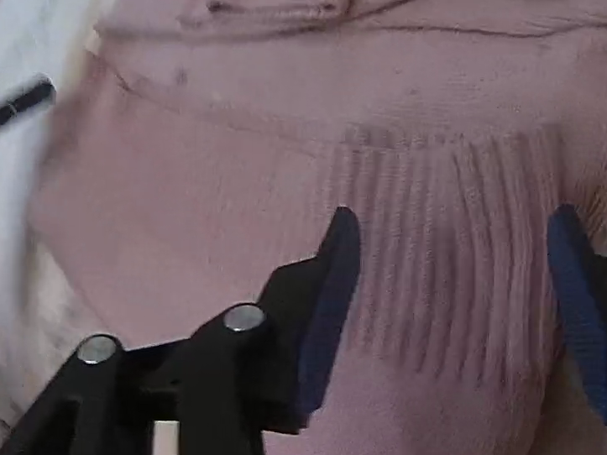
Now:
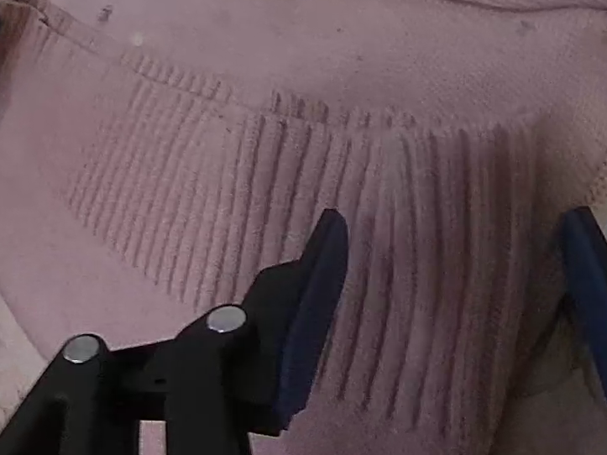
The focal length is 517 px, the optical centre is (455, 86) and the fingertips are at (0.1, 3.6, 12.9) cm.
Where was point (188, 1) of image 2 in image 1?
[258, 57]
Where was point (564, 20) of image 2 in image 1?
[573, 39]
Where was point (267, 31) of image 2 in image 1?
[333, 77]
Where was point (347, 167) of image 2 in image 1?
[412, 181]
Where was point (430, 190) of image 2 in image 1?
[477, 191]
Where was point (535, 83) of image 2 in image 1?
[554, 94]
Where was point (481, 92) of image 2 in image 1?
[512, 106]
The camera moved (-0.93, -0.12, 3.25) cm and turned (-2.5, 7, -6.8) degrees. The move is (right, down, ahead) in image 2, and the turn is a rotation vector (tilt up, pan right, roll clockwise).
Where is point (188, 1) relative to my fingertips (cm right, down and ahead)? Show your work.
In image 1: (258, 57)
Lens distortion: too large to triangulate
Estimated depth ≈ 22.1 cm
Right of the camera ≈ -12.8 cm
Down from the camera ≈ -4.1 cm
From the fingertips = (right, down, depth) − fingertips = (-12.8, -4.1, 22.1) − (0.1, 3.6, 12.9) = (-12.9, -7.7, 9.2) cm
Would closing now pinch that exact spot? no
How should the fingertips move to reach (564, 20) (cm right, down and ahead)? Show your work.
In image 1: (573, 39)
Lens distortion: small
With the camera's turn undone = (573, 39) rotated by (2.5, -7, 6.8) degrees = (514, 28)
Parallax in x = 514 − 564 = -50 px
Pixels from centre = 514 − 455 = 59 px
Depth = (focal length × move right − pixels from centre × move ahead) ÷ parallax = (517 × (-0.93) − 59 × 3.25) ÷ (-50) = (-480.81 − 191.75) ÷ (-50) = -672.56 ÷ (-50) = 13.5 cm
Right of the camera = (x − centre x) × depth ÷ focal length = (564 − 455) × 13.5 ÷ 517 = 2.8 cm
Down from the camera = (y − centre y) × depth ÷ focal length = (20 − 86) × 13.5 ÷ 517 = -1.7 cm
From the fingertips = (right, down, depth) − fingertips = (2.8, -1.7, 13.5) − (0.1, 3.6, 12.9) = (2.7, -5.3, 0.6) cm
Would closing now pinch that exact spot? no
